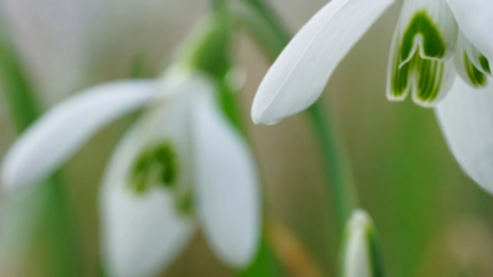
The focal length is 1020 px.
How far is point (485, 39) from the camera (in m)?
0.079
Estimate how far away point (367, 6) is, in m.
0.088
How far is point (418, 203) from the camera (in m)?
0.155
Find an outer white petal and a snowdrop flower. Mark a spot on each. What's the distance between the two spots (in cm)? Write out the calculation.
Outer white petal: pixel (224, 182), depth ~ 12.0 cm
Snowdrop flower: pixel (433, 50), depth ~ 9.0 cm
Difference across the image ~ 2.4 cm
Depth difference = 12.0 - 9.0 = 3.0 cm
Straight-line distance = sqrt(difference across the image**2 + depth difference**2) = sqrt(2.4**2 + 3.0**2) = 3.8 cm
